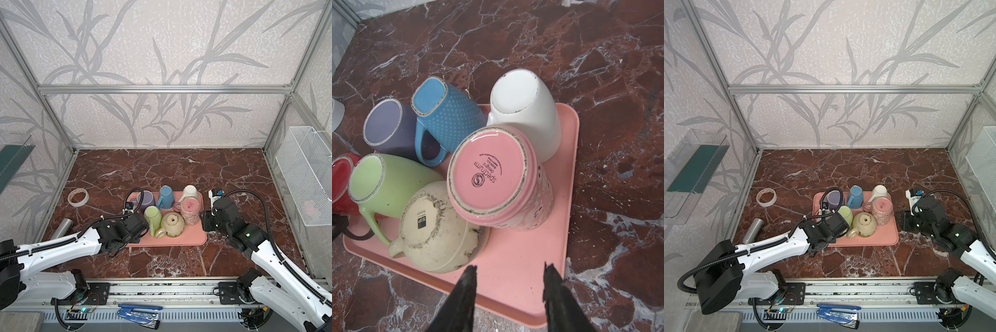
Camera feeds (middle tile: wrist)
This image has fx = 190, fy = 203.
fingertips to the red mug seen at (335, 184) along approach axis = 0.173 m
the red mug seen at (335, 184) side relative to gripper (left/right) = left
